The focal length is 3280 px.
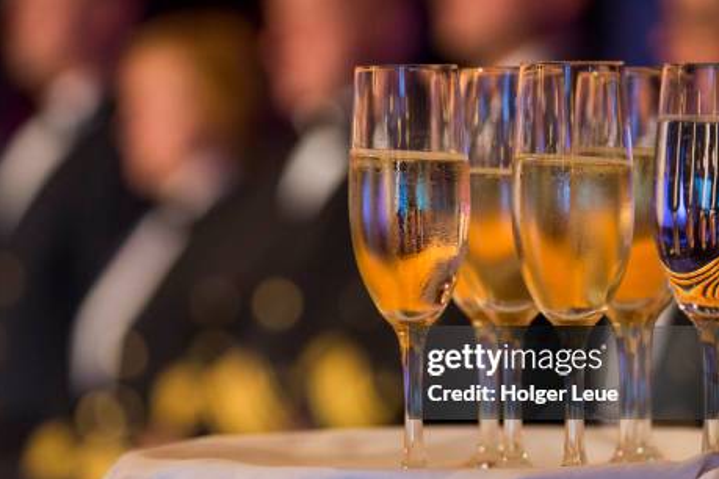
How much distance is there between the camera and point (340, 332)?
6815mm

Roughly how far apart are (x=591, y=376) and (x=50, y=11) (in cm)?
709

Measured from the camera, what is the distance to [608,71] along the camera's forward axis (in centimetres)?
192

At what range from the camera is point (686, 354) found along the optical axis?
212 centimetres

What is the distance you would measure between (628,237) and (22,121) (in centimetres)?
776

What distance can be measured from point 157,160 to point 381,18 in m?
1.10

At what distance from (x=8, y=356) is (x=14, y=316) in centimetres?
15

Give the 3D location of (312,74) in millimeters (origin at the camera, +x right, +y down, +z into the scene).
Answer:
(-109, -384, 7620)

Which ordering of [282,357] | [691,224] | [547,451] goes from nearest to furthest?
[691,224] → [547,451] → [282,357]

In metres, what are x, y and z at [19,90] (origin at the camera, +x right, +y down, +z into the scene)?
(-0.99, -0.44, 9.58)

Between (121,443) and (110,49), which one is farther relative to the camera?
(110,49)

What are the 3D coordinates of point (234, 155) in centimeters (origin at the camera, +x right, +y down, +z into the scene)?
(-31, -21, 816)

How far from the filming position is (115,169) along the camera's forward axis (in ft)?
28.7

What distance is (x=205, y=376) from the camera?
731 centimetres

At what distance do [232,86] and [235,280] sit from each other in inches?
45.5

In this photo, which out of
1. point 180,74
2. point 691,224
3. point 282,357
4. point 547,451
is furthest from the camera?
point 180,74

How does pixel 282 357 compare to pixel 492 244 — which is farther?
pixel 282 357

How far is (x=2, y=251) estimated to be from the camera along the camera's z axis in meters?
8.74

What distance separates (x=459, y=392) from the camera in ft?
6.97

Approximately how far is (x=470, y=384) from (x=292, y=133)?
6133 mm

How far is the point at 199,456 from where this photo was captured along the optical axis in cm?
218

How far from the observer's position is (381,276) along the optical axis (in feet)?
6.38
